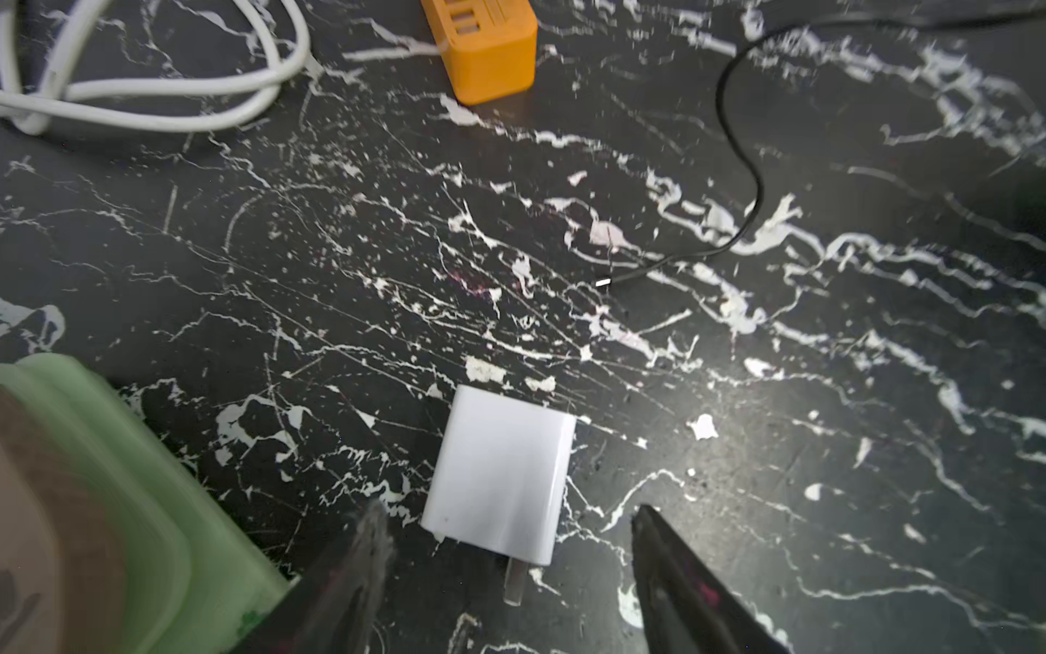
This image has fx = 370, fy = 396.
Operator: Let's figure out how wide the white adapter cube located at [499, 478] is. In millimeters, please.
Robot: 48 millimeters
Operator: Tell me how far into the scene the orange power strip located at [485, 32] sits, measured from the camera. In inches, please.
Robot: 7.5 inches
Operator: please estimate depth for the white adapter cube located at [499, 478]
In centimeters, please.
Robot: 13.6 centimeters
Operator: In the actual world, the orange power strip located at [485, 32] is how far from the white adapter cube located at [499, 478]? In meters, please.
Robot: 0.203 meters
